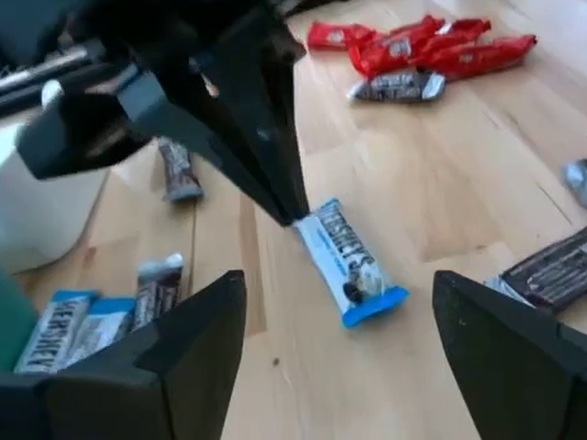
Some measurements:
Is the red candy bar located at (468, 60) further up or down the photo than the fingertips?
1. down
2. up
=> 2
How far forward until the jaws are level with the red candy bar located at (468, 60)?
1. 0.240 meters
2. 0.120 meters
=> 1
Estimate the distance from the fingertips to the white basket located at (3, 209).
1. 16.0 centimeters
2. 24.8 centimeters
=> 2
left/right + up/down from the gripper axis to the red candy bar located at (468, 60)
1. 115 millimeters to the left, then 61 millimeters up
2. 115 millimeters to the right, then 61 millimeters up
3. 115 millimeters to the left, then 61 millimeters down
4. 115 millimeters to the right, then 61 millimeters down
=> 2
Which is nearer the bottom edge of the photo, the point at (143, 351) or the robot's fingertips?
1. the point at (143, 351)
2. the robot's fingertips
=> 1
